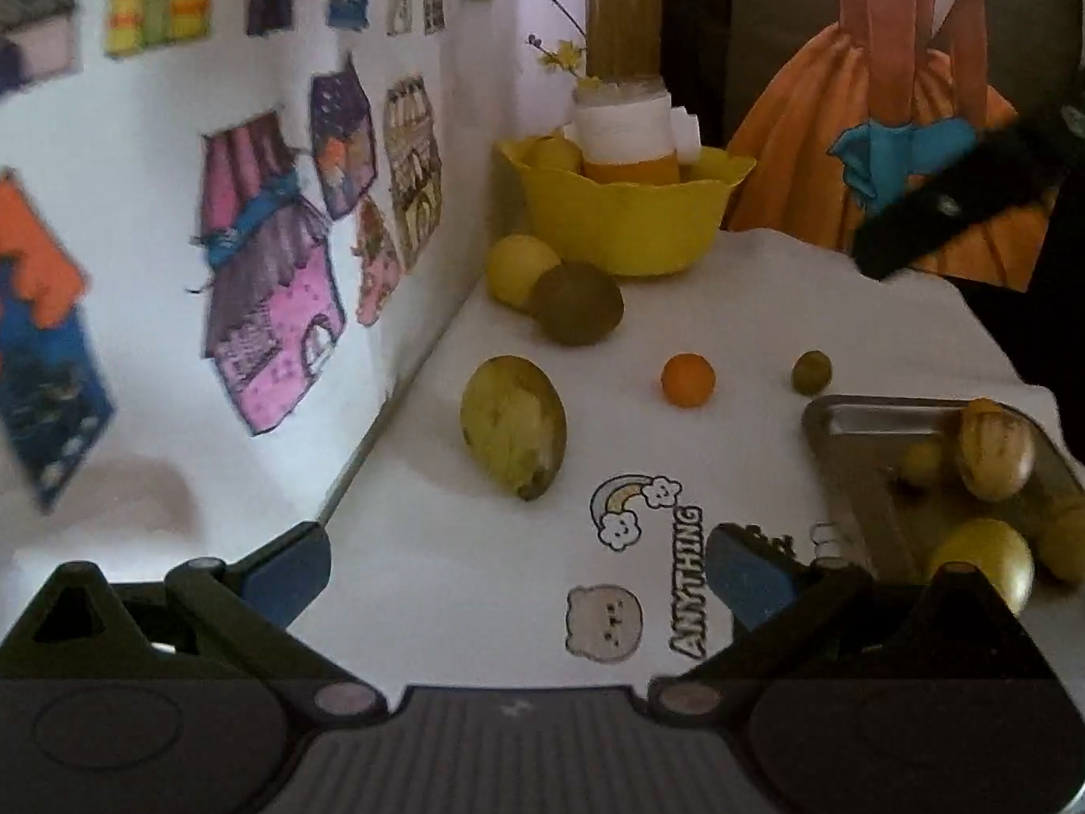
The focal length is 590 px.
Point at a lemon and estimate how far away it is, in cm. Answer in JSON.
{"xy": [519, 259], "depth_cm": 41.6}
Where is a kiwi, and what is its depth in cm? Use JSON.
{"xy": [576, 303], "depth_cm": 37.9}
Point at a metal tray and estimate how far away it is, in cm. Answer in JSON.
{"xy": [879, 531], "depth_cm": 25.4}
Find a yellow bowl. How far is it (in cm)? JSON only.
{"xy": [620, 227], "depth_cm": 42.7}
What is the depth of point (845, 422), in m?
0.318
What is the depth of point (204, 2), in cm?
12.6
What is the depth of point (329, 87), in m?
0.204
